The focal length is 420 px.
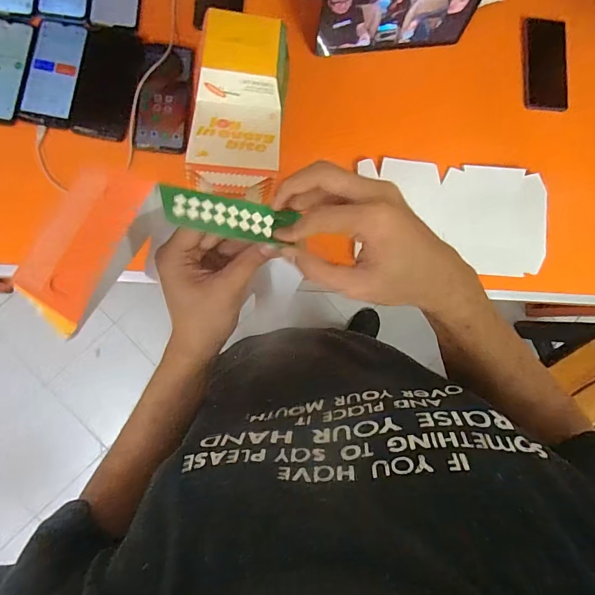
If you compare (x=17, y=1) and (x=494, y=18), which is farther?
(x=494, y=18)

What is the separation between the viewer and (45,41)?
622mm

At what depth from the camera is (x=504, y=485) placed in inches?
8.93

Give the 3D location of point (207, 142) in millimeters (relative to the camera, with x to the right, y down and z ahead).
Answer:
(-107, -185, 491)

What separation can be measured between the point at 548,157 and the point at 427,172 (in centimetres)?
34.8

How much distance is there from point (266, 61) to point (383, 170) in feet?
0.862

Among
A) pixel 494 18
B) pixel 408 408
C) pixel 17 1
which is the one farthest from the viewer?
pixel 494 18

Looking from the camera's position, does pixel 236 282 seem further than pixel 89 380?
No

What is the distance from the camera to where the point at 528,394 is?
0.342 metres

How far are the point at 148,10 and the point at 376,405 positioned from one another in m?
0.702

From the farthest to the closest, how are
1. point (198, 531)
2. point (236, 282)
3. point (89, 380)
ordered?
point (89, 380)
point (236, 282)
point (198, 531)

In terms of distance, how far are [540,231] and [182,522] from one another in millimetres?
686

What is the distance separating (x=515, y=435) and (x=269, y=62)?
18.49 inches

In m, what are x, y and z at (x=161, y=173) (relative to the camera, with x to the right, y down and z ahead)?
(-0.215, -0.198, 0.656)

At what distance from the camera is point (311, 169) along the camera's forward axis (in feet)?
0.949

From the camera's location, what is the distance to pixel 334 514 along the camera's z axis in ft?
0.742

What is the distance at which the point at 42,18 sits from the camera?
2.036 ft

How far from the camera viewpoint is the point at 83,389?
1.487 meters

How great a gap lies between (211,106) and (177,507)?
457mm

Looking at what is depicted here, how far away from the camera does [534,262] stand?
2.243 ft

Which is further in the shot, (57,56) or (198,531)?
(57,56)

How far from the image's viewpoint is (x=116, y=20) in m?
0.639

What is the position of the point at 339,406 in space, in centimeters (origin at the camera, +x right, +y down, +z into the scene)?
(3.1, 8.0, 30.9)
